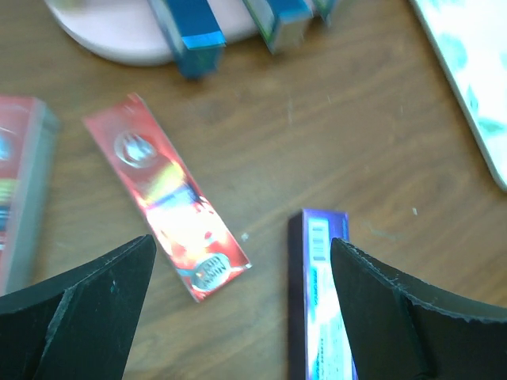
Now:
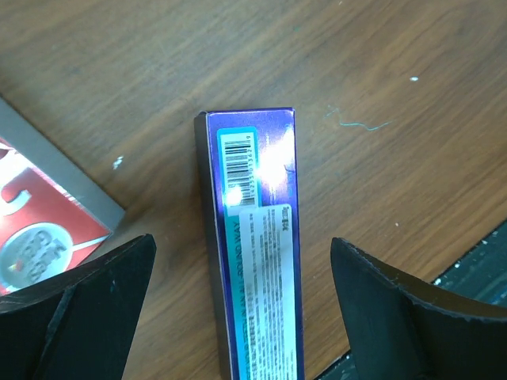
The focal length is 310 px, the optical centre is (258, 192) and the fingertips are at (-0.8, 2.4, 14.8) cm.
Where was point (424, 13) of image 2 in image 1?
[415, 177]
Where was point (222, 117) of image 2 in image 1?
[311, 212]
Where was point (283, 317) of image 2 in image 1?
[342, 344]
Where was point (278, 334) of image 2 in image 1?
[339, 357]
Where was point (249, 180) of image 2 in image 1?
[324, 247]
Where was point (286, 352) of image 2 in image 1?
[344, 376]
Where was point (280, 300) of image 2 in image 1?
[341, 329]
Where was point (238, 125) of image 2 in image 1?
[319, 217]
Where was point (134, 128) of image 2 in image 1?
[256, 219]
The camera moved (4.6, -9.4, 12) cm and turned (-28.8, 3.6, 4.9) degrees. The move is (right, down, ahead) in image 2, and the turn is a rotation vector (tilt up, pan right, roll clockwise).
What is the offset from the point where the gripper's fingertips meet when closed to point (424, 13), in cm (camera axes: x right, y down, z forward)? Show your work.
In image 1: (415, 177)
Lens distortion: small, but the point shifts too little to triangulate reliably
Estimated depth ~ 21.9 cm
Right of the camera ~ 11.9 cm
Down from the camera ~ -12.8 cm
From the fingertips = (right, down, depth) - fingertips = (11.9, -12.8, 21.9) - (-0.8, 2.4, 14.8) = (12.7, -15.2, 7.1) cm
Between the fingers? no
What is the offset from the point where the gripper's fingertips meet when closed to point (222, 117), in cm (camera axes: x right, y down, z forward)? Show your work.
In image 1: (311, 212)
Lens distortion: small
Corrected for the turn = (311, 212) rotated by (28.8, -3.6, -4.9) degrees = (290, 43)
Disparity in y = 43 - 117 = -74 px
Pixels from centre = 43 - 192 = -149 px
Depth = (focal length * move down - pixels from centre * move ahead) / disparity = (310 * (-9.4) - (-149) * 12) / (-74) = (-2914 - (-1788)) / (-74) = -1126 / (-74) = 15.2 cm
Right of the camera = (x - centre x) * depth / focal length = (222 - 258) * 15.2 / 310 = -1.8 cm
Down from the camera = (y - centre y) * depth / focal length = (117 - 192) * 15.2 / 310 = -3.7 cm
From the fingertips = (right, down, depth) - fingertips = (-1.8, -3.7, 15.2) - (-0.8, 2.4, 14.8) = (-1.0, -6.1, 0.4) cm
Between the fingers? no
